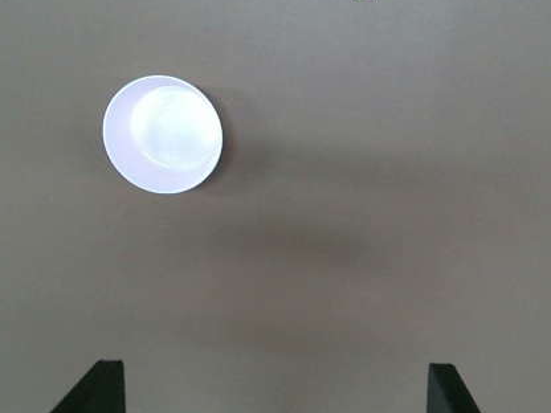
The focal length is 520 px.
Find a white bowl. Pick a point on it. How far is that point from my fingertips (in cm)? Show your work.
Where the fingertips would meet: pixel (279, 371), depth ≈ 16.4 cm
White bowl: pixel (162, 129), depth ≈ 55.7 cm
Forward = object depth - fingertip depth = 55.7 - 16.4 = 39.3 cm
Right of the fingertips ≈ -15.1 cm
Down from the fingertips ≈ -11.5 cm
Total distance = sqrt(forward^2 + right^2 + down^2) = sqrt(39.3^2 + (-15.1)^2 + (-11.5)^2) = 43.6 cm
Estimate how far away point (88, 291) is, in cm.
61.4
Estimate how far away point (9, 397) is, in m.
0.658
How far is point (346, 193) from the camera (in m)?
0.577
